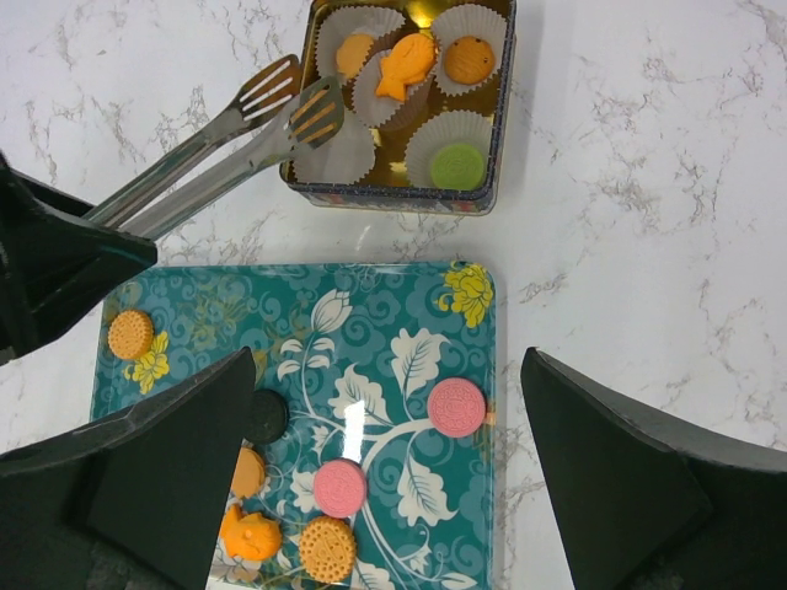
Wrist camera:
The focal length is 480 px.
1. If the photo were rotated 180 degrees, which side of the white paper cup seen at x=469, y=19 would the orange cookie seen at x=132, y=326 be on, left or right?
right
2. To centre the orange cookie seen at x=132, y=326, which direction would be productive to pan, left or right?
left
